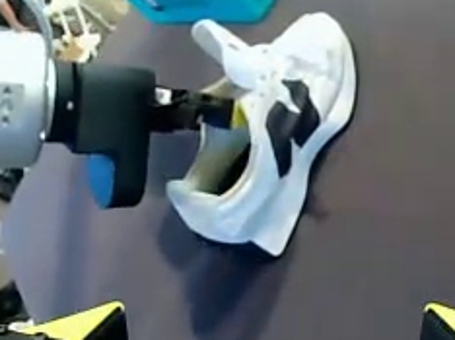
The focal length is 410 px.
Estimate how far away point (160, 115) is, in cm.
30.0
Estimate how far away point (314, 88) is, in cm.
41.2
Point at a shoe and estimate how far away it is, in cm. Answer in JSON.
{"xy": [242, 191], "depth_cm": 36.1}
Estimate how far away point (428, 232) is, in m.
0.33
